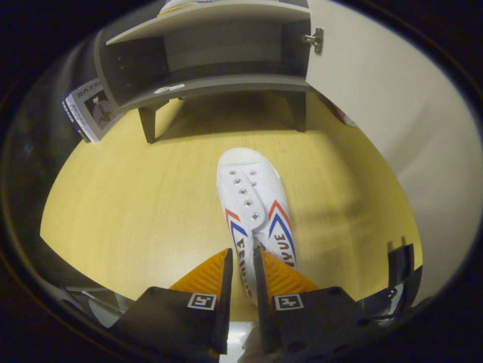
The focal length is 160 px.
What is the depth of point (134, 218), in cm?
21.7
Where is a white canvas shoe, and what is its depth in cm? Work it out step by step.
Pixel: (251, 193)
Endpoints: (229, 230), (288, 215)
Span in pixels = sqrt((288 - 229)**2 + (230 - 215)**2) = 61 px
Actual span ~ 6.4 cm
Depth = focal length * actual span / span in pixels = 160 * 6.4 / 61 = 16.8 cm
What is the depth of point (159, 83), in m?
0.235
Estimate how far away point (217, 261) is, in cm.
12.2
